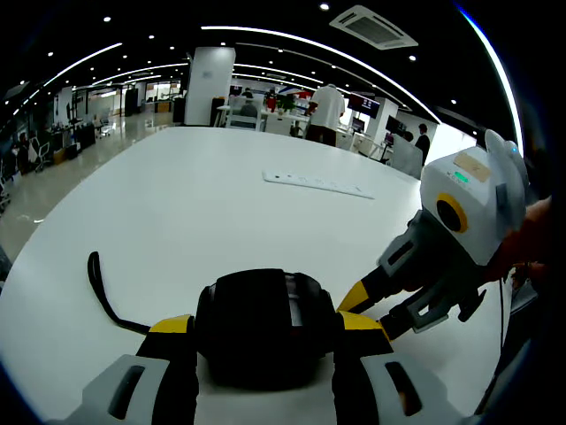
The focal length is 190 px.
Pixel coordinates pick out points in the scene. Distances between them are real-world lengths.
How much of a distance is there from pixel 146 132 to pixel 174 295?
5129mm

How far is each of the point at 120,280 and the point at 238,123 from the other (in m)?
2.958

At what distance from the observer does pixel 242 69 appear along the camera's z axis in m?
4.944

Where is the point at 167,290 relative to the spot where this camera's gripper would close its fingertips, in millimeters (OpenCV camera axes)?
(-103, 5, 35)

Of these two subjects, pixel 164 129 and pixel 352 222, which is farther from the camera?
pixel 164 129

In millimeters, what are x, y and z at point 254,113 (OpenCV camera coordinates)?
(-283, -1713, 2577)

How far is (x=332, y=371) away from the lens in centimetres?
11.8

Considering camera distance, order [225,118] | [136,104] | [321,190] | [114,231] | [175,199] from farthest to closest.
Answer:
1. [136,104]
2. [225,118]
3. [321,190]
4. [175,199]
5. [114,231]

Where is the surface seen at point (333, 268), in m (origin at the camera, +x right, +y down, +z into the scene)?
(0.075, 0.055, 0.218)

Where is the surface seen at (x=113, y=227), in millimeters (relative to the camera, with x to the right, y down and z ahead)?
(-217, 5, 190)

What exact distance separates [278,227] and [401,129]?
4.955 m

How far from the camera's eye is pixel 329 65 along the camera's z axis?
425.0 cm

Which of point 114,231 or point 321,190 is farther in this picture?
point 321,190

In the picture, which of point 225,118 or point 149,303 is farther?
point 225,118

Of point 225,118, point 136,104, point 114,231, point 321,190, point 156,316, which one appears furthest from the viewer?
point 136,104

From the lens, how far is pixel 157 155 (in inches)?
15.92

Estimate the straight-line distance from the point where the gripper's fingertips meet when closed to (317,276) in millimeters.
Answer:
100

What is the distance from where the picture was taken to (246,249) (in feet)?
0.712

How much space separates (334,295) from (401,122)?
5059 mm

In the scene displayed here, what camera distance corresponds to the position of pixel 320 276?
0.671 ft

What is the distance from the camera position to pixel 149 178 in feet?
1.002

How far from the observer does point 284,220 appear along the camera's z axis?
0.912ft

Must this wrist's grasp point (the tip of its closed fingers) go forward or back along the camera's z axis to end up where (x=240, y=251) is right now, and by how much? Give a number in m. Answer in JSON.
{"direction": "forward", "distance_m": 0.097}

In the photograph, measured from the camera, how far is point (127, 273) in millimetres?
149

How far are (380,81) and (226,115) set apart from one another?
195.48 inches

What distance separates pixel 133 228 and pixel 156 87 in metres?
6.896

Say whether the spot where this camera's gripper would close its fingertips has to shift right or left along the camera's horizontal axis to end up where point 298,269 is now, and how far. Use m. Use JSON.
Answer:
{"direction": "right", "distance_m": 0.026}
